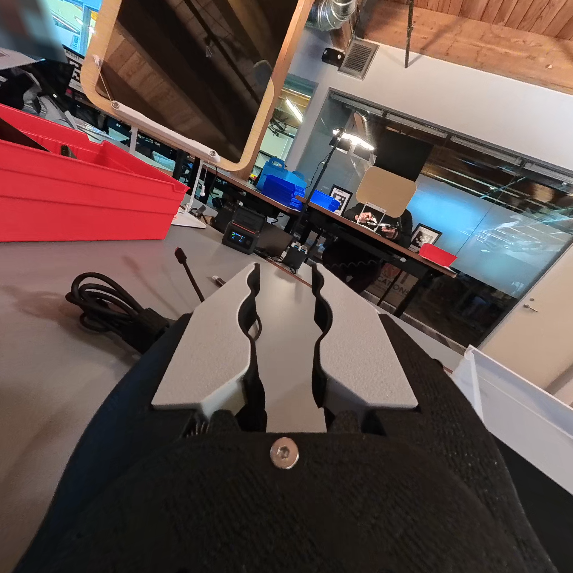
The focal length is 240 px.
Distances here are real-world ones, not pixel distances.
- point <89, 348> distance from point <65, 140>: 16.2 inches
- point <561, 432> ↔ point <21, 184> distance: 23.1 inches
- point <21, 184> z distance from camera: 9.0 inches
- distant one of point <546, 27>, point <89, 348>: Point <546, 27>
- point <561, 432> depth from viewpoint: 9.7 inches
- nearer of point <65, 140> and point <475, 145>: Point <65, 140>
